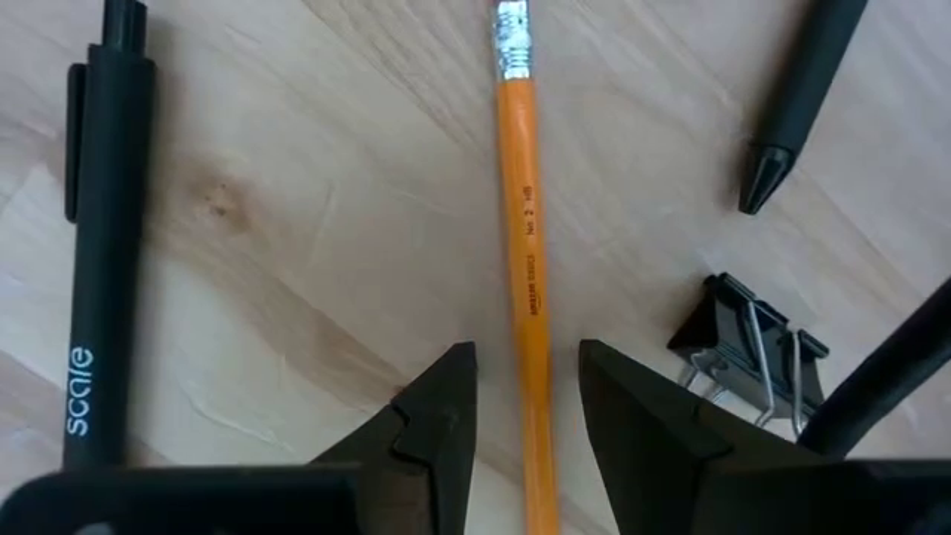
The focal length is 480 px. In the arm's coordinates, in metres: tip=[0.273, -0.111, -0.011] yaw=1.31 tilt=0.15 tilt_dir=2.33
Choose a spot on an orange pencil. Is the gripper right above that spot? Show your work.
Orange pencil: pixel (523, 268)
Spot straight below the gripper: (523, 356)
Offset right in the picture ≈ -0.001 m
Offset up in the picture ≈ 0.022 m
Picture right, in the arm's axes = (cos(yaw), sin(yaw)) = (cos(1.31), sin(1.31)) = (0.258, 0.966)
Picture up, in the arm's axes = (-sin(yaw), cos(yaw)) = (-0.966, 0.258)
Move = offset right × picture right + offset up × picture up = -0.001 × (0.258, 0.966) + 0.022 × (-0.966, 0.258) = (-0.022, 0.005) m
New position = tip + move = (0.273, -0.111) + (-0.022, 0.005) = (0.251, -0.106) m
Distance to move = √((-0.022)² + 0.005²) = 0.023 m
Lined up (within 0.02 m)? 0.023 ≥ 0.02, so no
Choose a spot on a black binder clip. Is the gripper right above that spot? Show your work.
Black binder clip: pixel (749, 357)
Spot straight below the gripper: (523, 356)
Offset right in the picture ≈ 0.047 m
Offset up in the picture ≈ 0.003 m
Picture right, in the arm's axes = (cos(yaw), sin(yaw)) = (cos(1.31), sin(1.31)) = (0.258, 0.966)
Picture up, in the arm's axes = (-sin(yaw), cos(yaw)) = (-0.966, 0.258)
Move = offset right × picture right + offset up × picture up = 0.047 × (0.258, 0.966) + 0.003 × (-0.966, 0.258) = (0.009, 0.046) m
New position = tip + move = (0.273, -0.111) + (0.009, 0.046) = (0.282, -0.065) m
Distance to move = √(0.009² + 0.046²) = 0.047 m
Lined up (within 0.02 m)? 0.047 ≥ 0.02, so no
